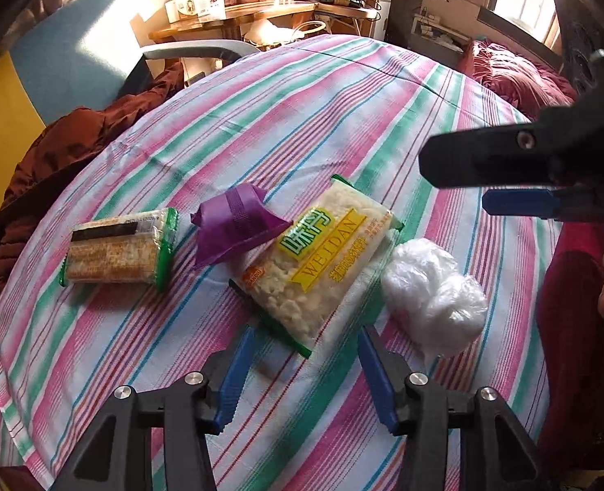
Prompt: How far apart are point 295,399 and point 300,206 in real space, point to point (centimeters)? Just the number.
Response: 12.5

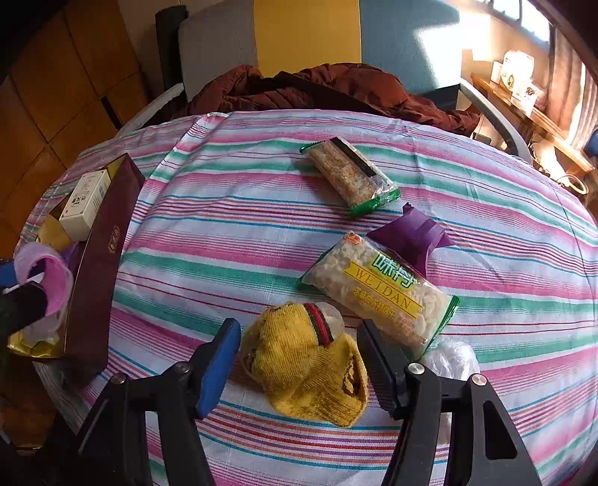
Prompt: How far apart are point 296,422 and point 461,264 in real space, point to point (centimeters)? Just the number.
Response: 18.4

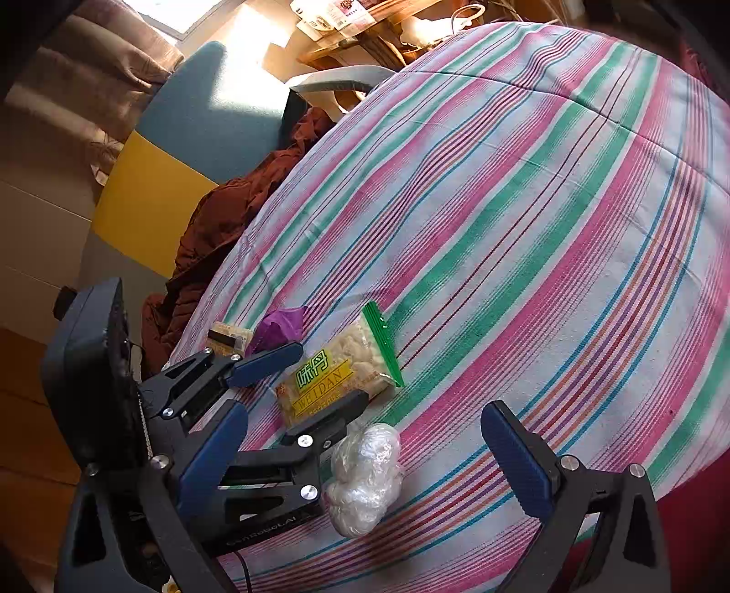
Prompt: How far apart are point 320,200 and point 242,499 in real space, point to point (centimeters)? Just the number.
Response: 27.6

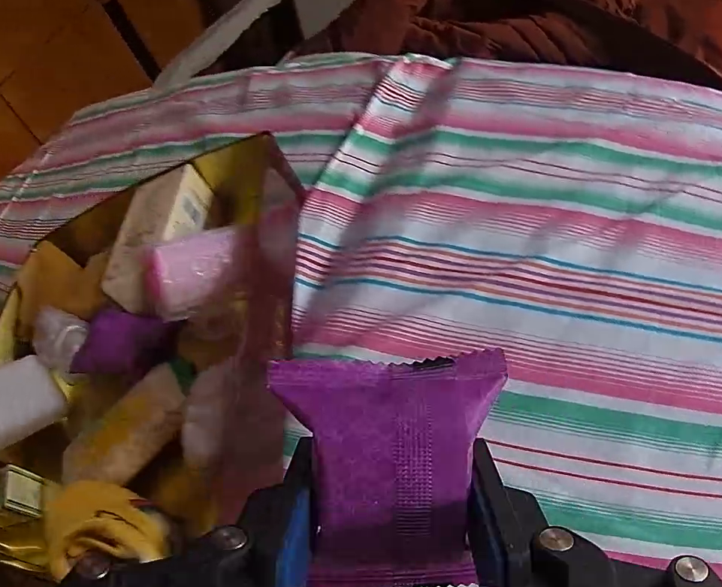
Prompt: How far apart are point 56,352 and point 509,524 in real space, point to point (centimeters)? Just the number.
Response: 31.0

